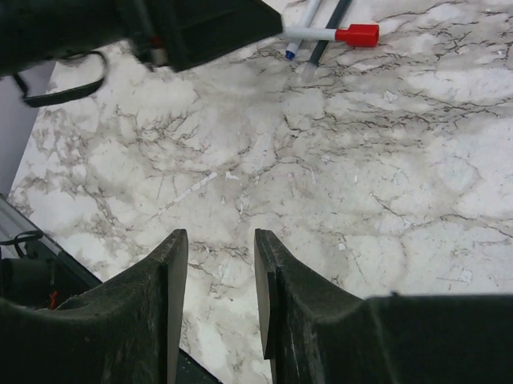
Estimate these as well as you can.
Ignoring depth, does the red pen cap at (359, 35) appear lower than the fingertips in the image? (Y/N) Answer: N.
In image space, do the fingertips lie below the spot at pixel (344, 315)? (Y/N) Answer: N.
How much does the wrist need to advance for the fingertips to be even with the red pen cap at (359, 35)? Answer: About 19.6 cm.
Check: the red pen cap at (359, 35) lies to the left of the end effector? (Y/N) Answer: N.
